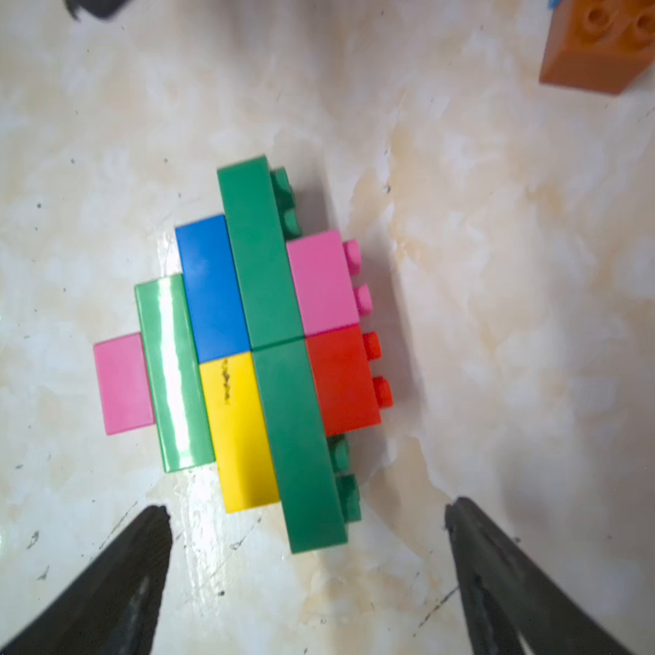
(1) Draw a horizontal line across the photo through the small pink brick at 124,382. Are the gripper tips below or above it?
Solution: Below
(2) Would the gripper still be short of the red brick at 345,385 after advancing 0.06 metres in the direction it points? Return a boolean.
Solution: False
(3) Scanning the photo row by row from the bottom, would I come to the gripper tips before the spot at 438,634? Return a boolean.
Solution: False
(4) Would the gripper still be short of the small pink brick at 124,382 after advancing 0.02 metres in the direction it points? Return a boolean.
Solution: True
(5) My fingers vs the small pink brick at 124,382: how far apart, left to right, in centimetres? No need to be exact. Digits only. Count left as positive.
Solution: 7
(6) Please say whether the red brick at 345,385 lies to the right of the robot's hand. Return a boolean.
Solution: True
